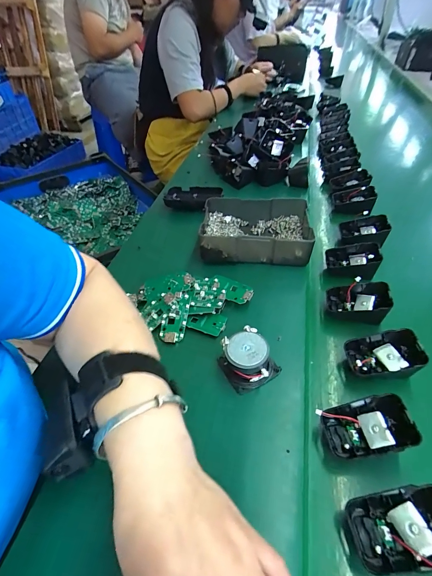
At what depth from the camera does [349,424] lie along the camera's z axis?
27.3 centimetres

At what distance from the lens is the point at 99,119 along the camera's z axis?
6.286 feet

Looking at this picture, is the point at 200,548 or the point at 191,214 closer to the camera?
the point at 200,548

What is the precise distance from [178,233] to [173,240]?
22mm

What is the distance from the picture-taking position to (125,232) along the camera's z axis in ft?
2.99

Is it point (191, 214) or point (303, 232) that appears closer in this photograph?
point (303, 232)

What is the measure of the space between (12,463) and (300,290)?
1.150 feet

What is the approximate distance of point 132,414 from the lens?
0.20 metres

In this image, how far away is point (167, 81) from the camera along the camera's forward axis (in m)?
1.01

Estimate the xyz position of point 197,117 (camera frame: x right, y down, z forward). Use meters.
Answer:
(-0.064, -0.602, 1.064)

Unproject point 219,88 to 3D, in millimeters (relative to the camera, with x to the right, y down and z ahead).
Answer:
(12, -711, 1073)

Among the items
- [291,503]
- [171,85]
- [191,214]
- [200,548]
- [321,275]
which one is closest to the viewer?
[200,548]

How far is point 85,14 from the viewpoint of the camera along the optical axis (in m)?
1.42

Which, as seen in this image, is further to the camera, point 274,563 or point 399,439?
point 399,439

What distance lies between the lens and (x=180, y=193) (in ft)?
1.91

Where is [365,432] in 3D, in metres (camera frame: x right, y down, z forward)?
(0.130, 0.126, 0.263)

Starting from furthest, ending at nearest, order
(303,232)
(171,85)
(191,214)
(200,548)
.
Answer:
(171,85) > (191,214) > (303,232) > (200,548)

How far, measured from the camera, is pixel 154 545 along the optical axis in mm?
151

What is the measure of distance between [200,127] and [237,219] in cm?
77.2

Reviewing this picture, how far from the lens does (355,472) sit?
0.891ft

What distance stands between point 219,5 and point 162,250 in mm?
963

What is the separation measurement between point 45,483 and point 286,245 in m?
0.36

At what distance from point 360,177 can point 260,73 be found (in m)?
0.82
